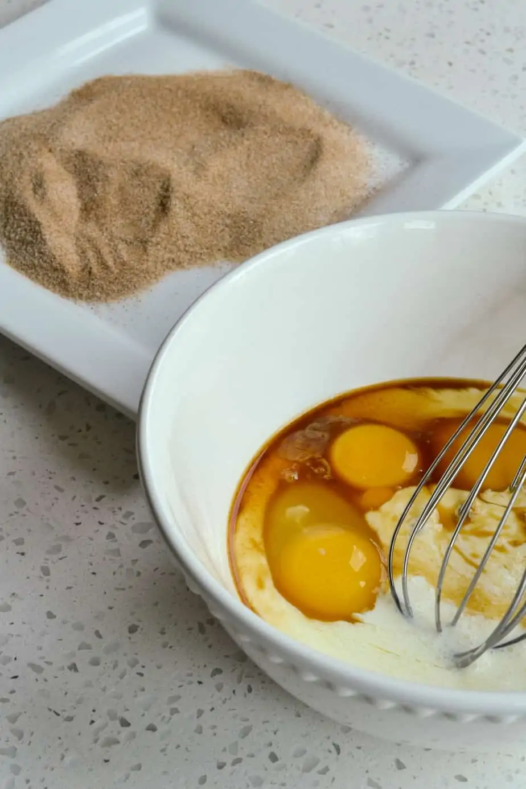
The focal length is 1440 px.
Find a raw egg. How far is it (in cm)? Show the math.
Position in the image: (321, 552)
Opposite edges: (286, 486), (354, 614)
Apparent span = sqrt((354 - 286)^2 + (614 - 486)^2) = 145 px
Real span ≈ 5.3 cm
Distance from the camera = focal length * real span / apparent span = 1440 * 5.3 / 145 = 52.6 cm
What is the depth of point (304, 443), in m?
0.579
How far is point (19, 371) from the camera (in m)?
0.662
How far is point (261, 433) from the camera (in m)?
0.576
